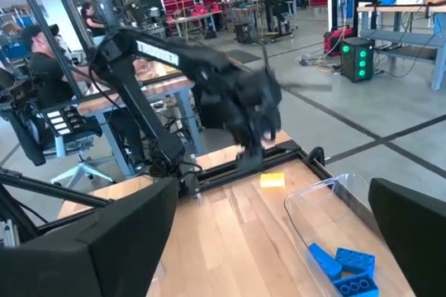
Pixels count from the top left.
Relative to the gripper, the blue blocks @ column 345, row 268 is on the right.
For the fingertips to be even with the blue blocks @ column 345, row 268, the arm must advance 26.0 cm.
